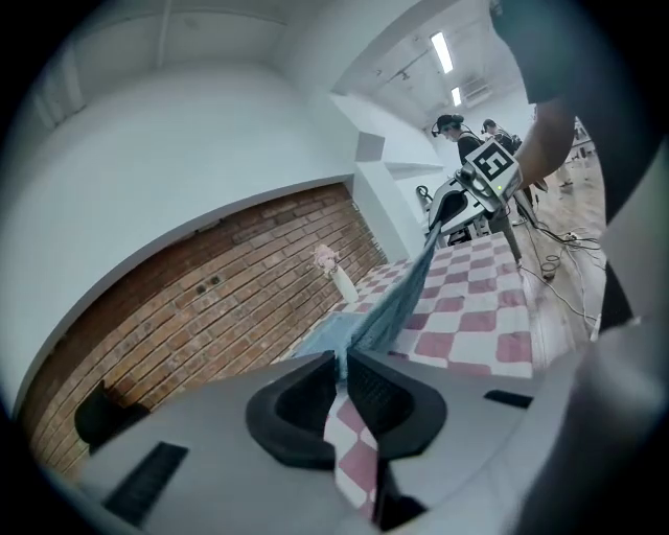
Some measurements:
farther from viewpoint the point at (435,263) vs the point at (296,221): The point at (296,221)
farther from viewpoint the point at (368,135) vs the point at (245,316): The point at (368,135)
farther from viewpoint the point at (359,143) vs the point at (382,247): The point at (382,247)
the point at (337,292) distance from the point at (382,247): 585 millimetres
